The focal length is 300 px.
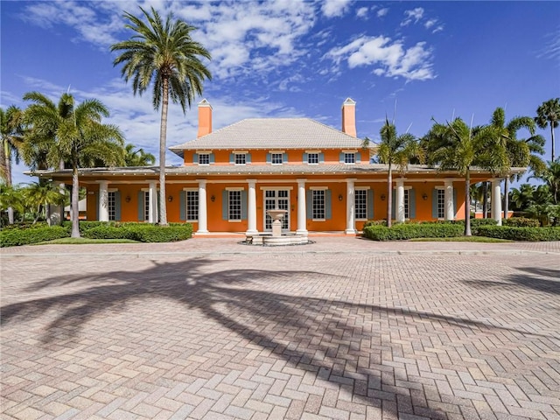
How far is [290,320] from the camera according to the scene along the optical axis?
4.92 meters

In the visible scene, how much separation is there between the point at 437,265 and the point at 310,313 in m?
6.70

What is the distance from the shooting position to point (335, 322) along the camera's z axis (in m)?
4.84

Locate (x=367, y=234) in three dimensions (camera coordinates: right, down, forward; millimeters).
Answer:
(5434, 1541, 18812)

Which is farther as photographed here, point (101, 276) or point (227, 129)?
point (227, 129)

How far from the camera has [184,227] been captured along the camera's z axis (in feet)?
62.2

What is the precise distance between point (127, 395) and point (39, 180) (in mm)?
27028

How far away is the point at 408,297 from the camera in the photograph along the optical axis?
6.28 meters

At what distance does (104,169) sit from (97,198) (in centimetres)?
216

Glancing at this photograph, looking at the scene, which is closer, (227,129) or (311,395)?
(311,395)

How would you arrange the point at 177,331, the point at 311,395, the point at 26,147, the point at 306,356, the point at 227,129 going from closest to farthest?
the point at 311,395 → the point at 306,356 → the point at 177,331 → the point at 26,147 → the point at 227,129

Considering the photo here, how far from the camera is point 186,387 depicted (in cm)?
306

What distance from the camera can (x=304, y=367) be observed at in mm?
3396

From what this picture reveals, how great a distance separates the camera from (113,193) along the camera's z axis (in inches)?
866

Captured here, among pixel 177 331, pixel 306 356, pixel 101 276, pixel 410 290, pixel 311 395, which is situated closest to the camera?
pixel 311 395

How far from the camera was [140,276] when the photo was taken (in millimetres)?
8547

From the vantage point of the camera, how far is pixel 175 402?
2.80 m

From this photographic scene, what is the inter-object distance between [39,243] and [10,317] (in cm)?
1434

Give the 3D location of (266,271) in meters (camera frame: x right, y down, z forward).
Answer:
(-0.41, 1.86, 9.16)

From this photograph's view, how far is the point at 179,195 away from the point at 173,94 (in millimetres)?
7116

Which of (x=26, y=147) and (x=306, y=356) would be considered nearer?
(x=306, y=356)

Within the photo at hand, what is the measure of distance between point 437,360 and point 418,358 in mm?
206

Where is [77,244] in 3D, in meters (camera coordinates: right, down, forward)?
(-10.72, 1.83, 16.11)
